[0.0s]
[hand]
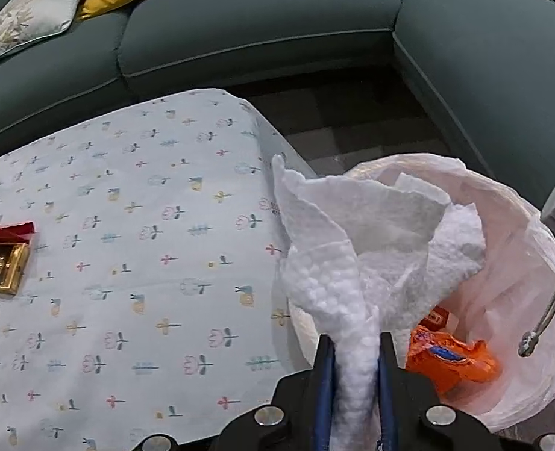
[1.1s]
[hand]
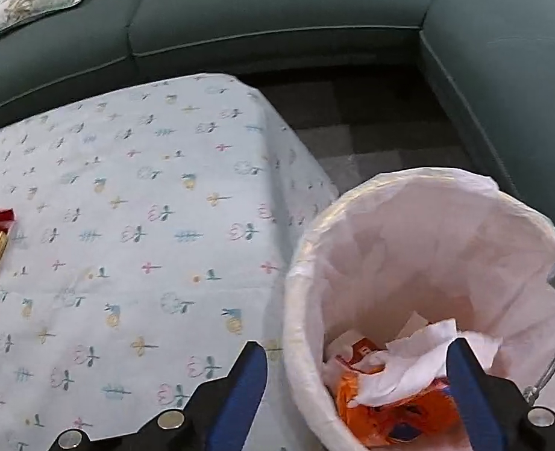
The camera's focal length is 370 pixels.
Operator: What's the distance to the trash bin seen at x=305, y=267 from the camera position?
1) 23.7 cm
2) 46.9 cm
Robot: 1
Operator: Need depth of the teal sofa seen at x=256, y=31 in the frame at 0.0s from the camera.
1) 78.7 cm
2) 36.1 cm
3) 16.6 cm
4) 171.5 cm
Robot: 1
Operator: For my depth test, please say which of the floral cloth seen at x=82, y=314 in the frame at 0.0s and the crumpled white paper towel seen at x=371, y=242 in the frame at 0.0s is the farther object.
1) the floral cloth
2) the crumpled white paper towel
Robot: 1
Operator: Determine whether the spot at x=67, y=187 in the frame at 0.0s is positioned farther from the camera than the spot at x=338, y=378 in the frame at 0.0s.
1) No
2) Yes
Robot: 2
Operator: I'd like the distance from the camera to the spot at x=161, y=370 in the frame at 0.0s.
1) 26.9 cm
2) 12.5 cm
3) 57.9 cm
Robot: 1
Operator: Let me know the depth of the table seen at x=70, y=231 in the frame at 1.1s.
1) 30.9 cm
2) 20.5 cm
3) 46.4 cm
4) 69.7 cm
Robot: 1
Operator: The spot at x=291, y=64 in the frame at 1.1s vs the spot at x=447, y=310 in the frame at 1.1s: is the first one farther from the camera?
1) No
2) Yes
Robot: 2
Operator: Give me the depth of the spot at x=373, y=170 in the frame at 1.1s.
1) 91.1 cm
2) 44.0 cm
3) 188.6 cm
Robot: 1
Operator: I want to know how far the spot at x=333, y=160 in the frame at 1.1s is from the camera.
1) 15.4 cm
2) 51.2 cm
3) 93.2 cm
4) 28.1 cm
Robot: 3
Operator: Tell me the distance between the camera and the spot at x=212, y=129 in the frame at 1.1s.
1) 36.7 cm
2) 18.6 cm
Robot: 1
